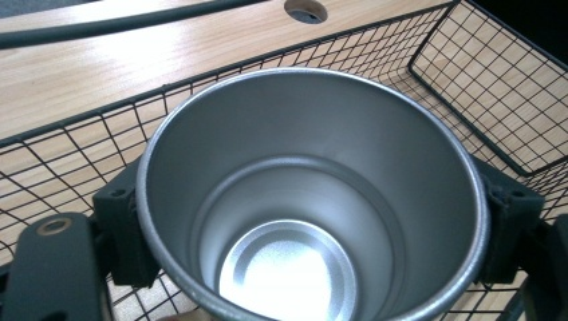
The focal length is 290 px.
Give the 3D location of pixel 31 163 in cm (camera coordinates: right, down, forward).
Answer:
(-15.7, 0.2, 18.0)

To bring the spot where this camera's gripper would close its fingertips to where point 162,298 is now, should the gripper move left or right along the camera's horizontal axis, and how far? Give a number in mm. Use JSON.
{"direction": "left", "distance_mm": 68}

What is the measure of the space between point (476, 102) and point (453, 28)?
0.126 meters

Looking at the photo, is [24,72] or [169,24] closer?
[24,72]

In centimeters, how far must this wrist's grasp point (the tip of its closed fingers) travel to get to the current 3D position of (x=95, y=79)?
19.7

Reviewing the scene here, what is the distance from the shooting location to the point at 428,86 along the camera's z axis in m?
0.281

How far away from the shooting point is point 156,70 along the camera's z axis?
238 mm

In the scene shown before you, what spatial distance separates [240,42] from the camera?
0.897 feet

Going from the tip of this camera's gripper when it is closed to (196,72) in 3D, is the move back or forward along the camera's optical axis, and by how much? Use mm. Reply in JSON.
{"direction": "forward", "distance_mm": 136}

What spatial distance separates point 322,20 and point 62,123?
0.936 ft

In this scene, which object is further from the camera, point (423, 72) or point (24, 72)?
point (423, 72)

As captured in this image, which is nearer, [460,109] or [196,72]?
[196,72]

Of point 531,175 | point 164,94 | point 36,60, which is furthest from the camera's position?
point 531,175

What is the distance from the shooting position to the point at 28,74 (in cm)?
21.4

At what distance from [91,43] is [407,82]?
0.284 m

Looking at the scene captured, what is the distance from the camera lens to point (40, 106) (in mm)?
203

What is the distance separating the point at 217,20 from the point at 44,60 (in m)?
0.147

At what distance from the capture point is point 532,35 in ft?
1.891

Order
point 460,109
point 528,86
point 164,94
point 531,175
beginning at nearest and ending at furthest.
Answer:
point 164,94 → point 531,175 → point 460,109 → point 528,86

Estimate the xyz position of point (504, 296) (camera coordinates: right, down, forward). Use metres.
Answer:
(0.143, 0.088, 0.188)

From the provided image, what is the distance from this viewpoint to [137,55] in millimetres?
242

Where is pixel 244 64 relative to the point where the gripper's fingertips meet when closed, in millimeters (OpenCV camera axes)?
(-24, -42, 34)

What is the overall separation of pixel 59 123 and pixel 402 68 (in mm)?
284

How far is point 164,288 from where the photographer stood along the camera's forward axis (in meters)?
0.153

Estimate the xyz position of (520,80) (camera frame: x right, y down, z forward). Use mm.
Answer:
(263, -89, 321)

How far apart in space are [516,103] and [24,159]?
16.62 inches

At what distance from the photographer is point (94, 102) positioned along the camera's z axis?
0.212m
